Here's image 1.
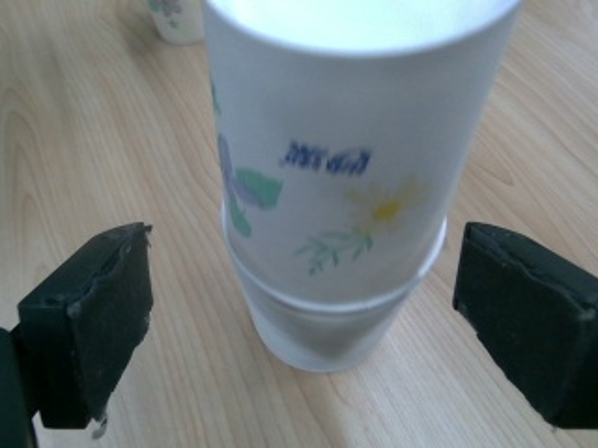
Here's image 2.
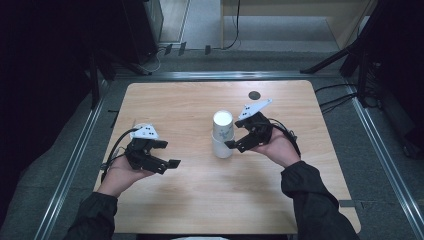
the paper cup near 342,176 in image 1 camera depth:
3.2 inches
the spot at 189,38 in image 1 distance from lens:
13.0 inches
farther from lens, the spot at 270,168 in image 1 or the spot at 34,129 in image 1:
the spot at 34,129 in image 1
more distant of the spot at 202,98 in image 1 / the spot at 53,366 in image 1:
the spot at 202,98 in image 1
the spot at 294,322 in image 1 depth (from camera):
5.5 inches
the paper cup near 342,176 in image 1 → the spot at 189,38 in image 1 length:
12.0 inches
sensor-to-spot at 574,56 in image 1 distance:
12.6 inches
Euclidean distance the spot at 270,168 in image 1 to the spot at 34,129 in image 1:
11.5 inches
